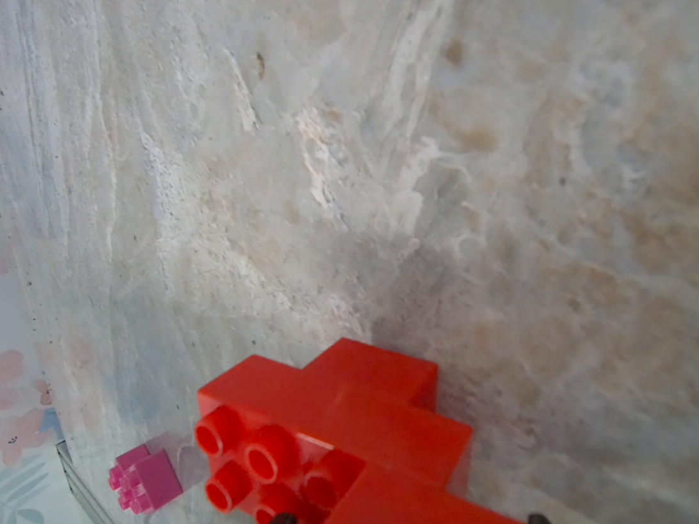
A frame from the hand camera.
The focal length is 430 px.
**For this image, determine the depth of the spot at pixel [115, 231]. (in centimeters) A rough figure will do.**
The spot at pixel [115, 231] sits about 27 cm away.

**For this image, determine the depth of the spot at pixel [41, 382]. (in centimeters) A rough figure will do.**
The spot at pixel [41, 382] sits about 62 cm away.

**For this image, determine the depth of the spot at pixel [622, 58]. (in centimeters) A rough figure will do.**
The spot at pixel [622, 58] sits about 7 cm away.

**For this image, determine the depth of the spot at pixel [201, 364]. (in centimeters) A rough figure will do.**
The spot at pixel [201, 364] sits about 23 cm away.

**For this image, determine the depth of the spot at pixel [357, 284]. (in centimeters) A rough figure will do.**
The spot at pixel [357, 284] sits about 13 cm away.

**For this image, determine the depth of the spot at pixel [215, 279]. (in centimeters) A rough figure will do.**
The spot at pixel [215, 279] sits about 19 cm away.

